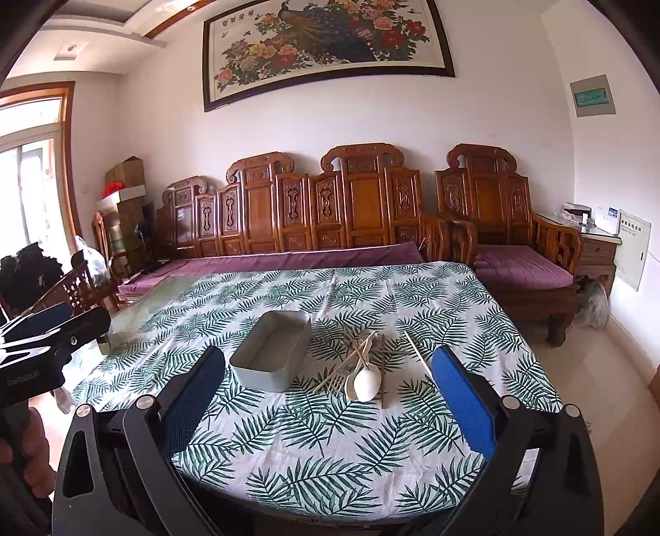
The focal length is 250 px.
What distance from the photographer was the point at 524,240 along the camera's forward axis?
129.5 cm

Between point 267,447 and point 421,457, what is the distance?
0.752 ft

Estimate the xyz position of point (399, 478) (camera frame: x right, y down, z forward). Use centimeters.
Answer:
(9.5, 26.6, 25.2)

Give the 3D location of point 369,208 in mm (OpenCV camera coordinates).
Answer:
(252, -426, 1498)

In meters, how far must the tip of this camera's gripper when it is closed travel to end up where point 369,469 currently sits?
0.273

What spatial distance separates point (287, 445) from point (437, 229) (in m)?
1.037

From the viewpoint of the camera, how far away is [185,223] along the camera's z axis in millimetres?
1780

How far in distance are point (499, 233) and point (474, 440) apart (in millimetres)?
1676

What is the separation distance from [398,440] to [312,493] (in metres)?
0.149

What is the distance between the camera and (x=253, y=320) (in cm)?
67.5

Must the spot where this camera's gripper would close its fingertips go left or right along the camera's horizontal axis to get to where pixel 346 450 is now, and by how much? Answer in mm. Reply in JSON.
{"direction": "right", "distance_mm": 25}

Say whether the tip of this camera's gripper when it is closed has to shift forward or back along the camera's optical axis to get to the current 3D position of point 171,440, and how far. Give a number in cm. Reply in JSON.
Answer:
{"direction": "back", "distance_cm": 6.9}

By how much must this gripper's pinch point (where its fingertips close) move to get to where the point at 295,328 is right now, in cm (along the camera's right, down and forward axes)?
(-8.2, 8.6, 48.0)

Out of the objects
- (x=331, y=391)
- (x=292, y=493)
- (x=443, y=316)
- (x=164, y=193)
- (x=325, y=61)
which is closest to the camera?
(x=292, y=493)

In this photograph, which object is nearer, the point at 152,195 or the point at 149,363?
the point at 149,363

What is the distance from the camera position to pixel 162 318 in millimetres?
720

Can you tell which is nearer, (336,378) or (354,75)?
(336,378)

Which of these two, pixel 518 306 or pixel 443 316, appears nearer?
pixel 443 316

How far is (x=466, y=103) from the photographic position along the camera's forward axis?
117.8cm

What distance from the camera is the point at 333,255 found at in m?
1.434

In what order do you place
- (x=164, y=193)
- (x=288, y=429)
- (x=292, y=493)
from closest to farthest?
(x=292, y=493) → (x=288, y=429) → (x=164, y=193)

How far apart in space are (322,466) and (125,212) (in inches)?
88.16

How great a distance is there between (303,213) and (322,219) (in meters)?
0.131

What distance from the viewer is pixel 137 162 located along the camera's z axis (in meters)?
1.661

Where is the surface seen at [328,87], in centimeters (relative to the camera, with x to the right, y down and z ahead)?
(-0.2, -124.2, 131.5)

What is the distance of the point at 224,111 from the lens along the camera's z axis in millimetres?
1469

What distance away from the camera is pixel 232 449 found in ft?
1.028
